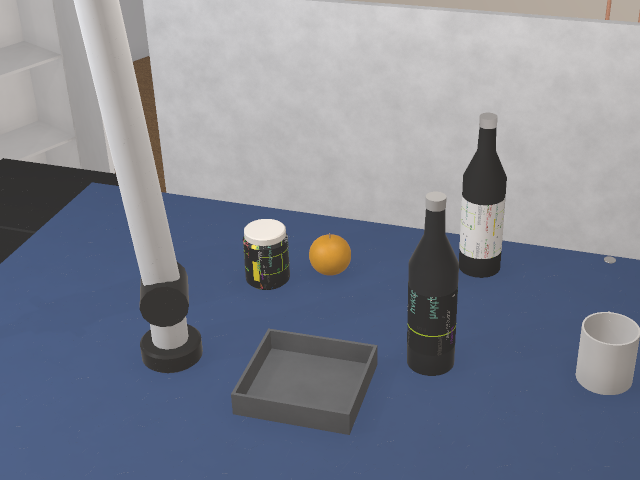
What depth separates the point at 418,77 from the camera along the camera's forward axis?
2180 mm

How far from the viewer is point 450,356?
1573 millimetres

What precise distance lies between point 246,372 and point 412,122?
901 millimetres

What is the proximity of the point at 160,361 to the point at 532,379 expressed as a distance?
585 millimetres

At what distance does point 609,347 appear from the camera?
1481 mm

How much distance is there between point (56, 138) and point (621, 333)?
2.246 m

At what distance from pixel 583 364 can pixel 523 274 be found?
0.319 m

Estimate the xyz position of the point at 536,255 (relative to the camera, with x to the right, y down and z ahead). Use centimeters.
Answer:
(40.5, 2.9, 187.3)

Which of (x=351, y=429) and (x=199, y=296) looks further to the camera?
(x=199, y=296)

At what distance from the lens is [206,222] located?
6.615 feet

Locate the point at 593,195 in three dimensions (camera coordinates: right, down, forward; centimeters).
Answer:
(59.7, -9.7, 218.5)

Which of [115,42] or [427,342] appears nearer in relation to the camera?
[115,42]

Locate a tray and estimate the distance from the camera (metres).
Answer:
[306,381], 1.570 metres

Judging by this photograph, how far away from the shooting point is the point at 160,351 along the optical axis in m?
1.595

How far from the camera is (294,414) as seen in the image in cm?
147.7

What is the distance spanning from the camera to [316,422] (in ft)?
4.830

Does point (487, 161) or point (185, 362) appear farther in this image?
point (487, 161)

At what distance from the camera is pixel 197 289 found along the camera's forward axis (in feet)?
5.933

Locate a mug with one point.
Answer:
[606,359]
